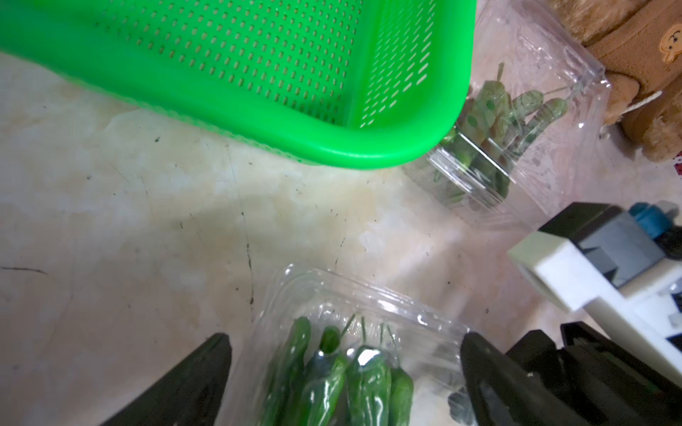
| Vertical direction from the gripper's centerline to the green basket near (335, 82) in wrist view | Up |
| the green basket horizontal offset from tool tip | Left 6 mm |
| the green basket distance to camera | 204 mm |
